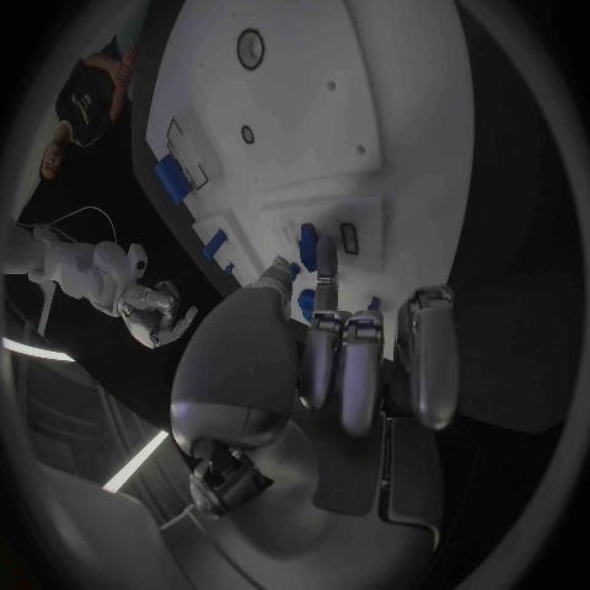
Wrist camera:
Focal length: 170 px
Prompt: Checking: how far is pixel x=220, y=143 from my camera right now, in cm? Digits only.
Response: 12.4

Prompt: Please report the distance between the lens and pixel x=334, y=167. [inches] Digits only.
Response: 3.4

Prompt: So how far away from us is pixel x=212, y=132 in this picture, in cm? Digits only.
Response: 11.8

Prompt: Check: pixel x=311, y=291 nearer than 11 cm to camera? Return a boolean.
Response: false

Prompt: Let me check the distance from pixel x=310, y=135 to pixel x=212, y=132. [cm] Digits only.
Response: 11.1

